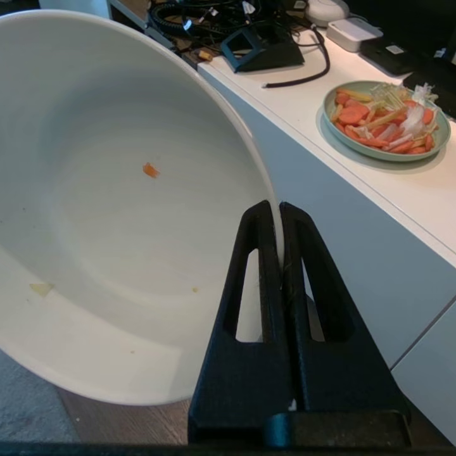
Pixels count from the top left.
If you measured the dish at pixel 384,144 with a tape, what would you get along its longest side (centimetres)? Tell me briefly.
The maximum extent of the dish at pixel 384,144 is roughly 19.4 centimeters.

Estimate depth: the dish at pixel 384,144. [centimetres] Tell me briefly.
The range from the camera to the dish at pixel 384,144 is 58.2 centimeters.

